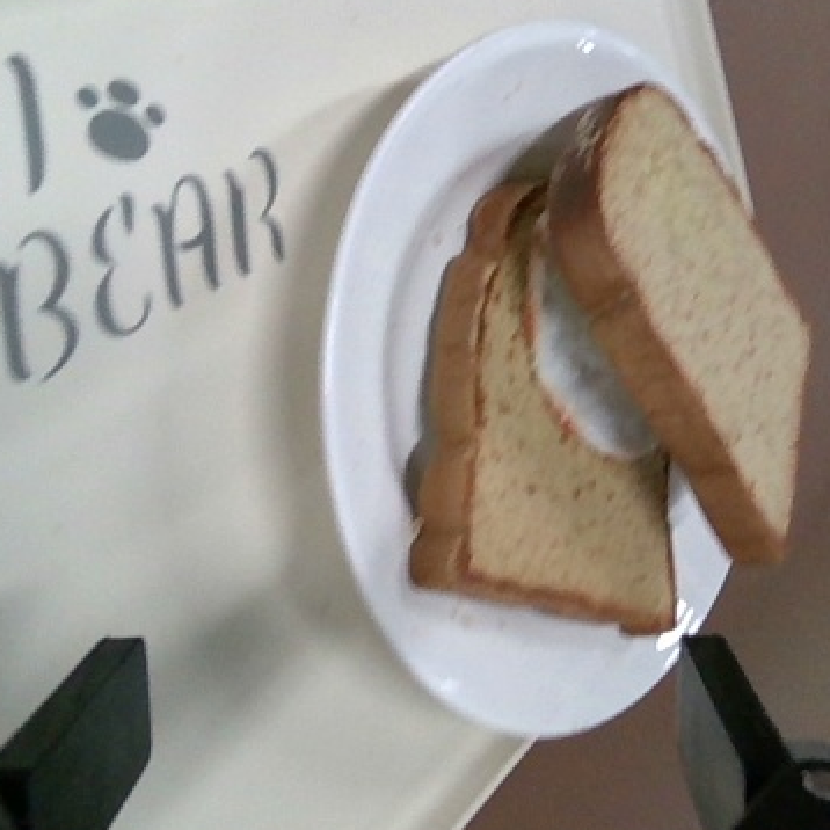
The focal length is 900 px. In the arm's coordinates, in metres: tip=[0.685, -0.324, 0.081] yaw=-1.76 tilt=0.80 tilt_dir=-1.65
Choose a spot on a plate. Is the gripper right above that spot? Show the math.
Plate: at (525, 673)
Going straight down, the gripper lands at: (189, 564)
Gap right in the picture ≈ 0.098 m
Gap up in the picture ≈ -0.051 m
Picture right, in the arm's axes = (cos(yaw), sin(yaw)) = (cos(-1.76), sin(-1.76)) = (-0.188, -0.982)
Picture up, in the arm's axes = (-sin(yaw), cos(yaw)) = (0.982, -0.188)
Move = gap right * picture right + gap up * picture up = 0.098 * (-0.188, -0.982) + (-0.051) * (0.982, -0.188) = (-0.069, -0.087) m
Target = tip + move = (0.685, -0.324) + (-0.069, -0.087) = (0.616, -0.411) m
Length of the move = sqrt((-0.069)^2 + (-0.087)^2) = 0.111 m
Lined up (within 0.02 m)? 0.111 >= 0.02, so no
